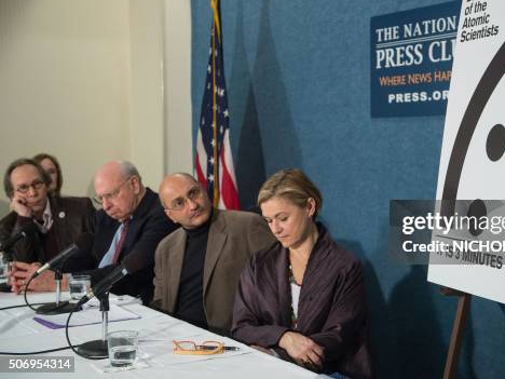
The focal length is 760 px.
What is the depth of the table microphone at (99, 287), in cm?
230.3
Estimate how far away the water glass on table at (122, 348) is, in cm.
219.3
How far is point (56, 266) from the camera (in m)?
3.020
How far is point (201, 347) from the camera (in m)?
2.365
